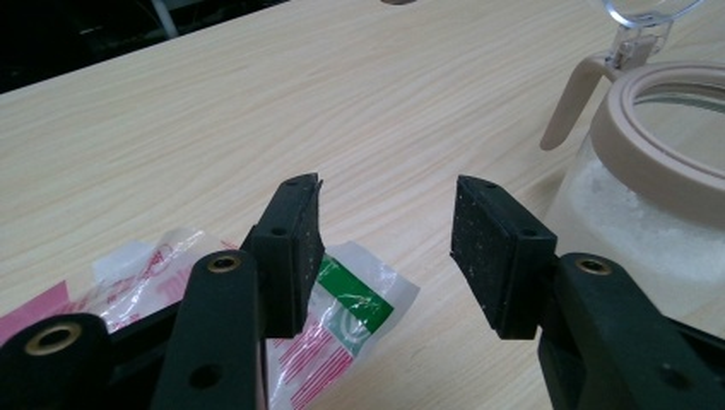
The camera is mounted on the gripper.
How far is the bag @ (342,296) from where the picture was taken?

Estimated at 14.1 cm.

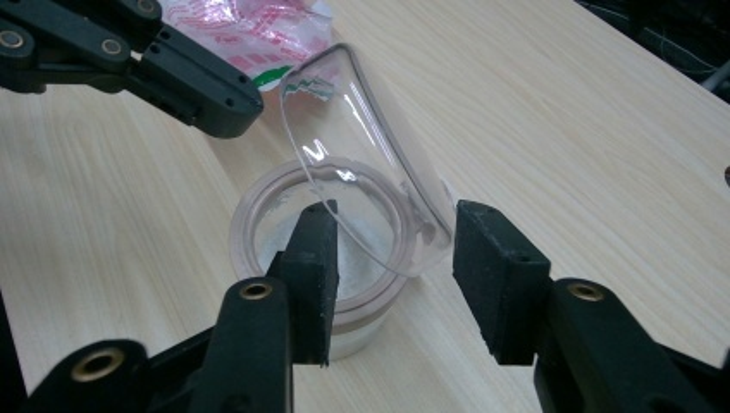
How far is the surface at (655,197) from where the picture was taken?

Estimated at 30.2 cm.

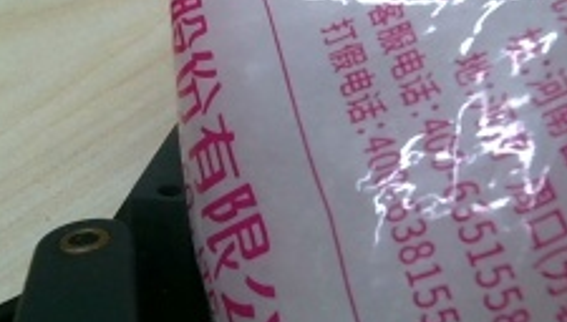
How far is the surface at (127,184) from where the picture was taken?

Estimated at 11.3 cm.

